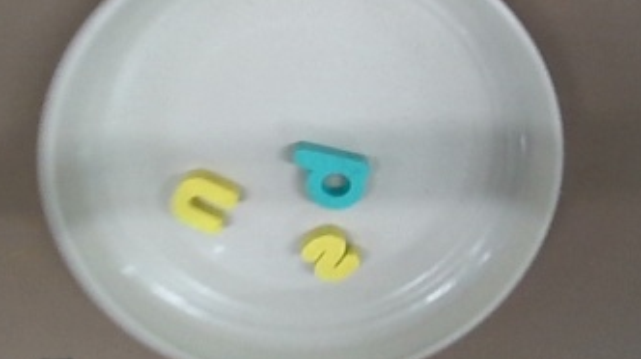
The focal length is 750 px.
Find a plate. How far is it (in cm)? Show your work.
Location: (271, 39)
Edge pixels: (39, 153), (560, 153)
Size in pixels = 560 - 39 = 521 px
True size ≈ 19.6 cm
Distance = focal length × true size / size in pixels = 750 × 19.6 / 521 = 28.2 cm
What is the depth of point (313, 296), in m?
0.33
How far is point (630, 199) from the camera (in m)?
0.33
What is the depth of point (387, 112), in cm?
30.0
